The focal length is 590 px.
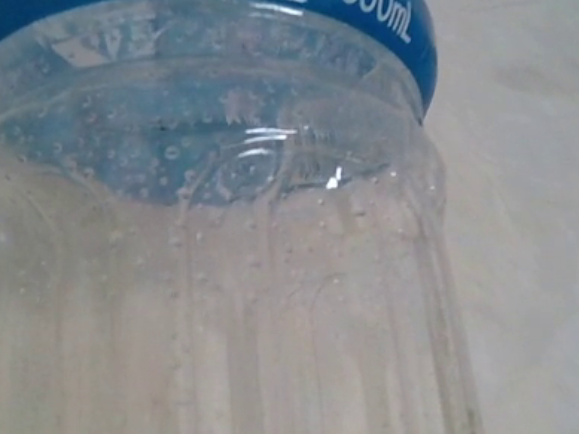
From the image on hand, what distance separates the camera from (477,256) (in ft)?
0.70

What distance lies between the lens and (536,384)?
0.695 feet

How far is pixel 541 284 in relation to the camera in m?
0.22

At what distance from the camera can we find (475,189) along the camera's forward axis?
0.722 ft

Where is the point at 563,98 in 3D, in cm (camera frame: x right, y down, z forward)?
(10.9, -4.7, 24.7)

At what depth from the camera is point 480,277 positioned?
213mm

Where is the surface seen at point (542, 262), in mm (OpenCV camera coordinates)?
(93, 17, 225)

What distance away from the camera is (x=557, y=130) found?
24.2 cm

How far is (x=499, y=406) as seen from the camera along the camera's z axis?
0.20 m

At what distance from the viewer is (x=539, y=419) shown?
0.21 m

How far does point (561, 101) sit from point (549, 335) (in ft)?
0.31

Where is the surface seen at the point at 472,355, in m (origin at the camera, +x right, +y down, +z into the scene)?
(0.063, 0.048, 0.204)

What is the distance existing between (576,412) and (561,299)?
0.04m

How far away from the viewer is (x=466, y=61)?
0.23 m
